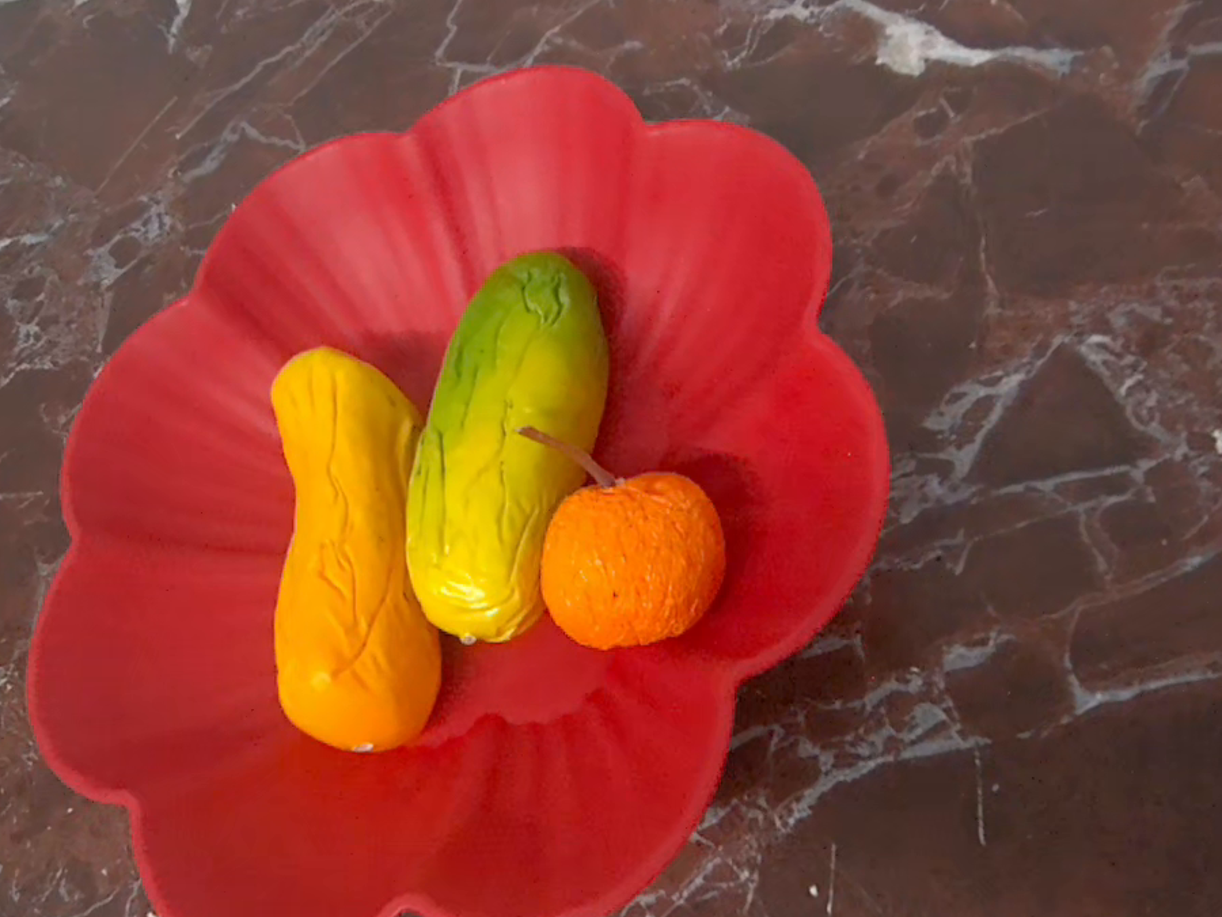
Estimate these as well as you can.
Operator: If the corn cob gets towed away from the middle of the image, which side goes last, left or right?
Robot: Right
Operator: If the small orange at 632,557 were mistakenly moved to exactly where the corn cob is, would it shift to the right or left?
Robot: Left
